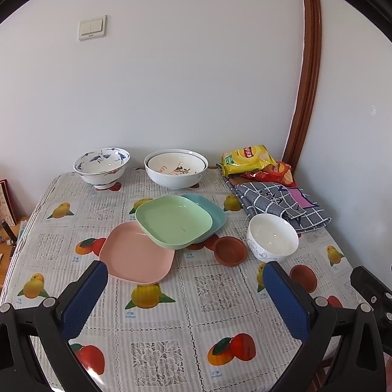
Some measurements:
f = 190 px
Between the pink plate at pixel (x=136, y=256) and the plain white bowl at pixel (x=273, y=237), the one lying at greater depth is the plain white bowl.
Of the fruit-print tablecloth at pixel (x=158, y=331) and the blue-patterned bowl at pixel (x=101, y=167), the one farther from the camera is the blue-patterned bowl.
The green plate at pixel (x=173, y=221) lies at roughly 40 cm from the camera.
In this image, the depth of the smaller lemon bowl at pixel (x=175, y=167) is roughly 64 cm.
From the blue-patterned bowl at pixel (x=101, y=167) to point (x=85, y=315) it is 59 cm.
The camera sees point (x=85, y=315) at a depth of 7 cm.
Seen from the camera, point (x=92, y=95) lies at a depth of 48 cm.
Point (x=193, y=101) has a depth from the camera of 59 cm.
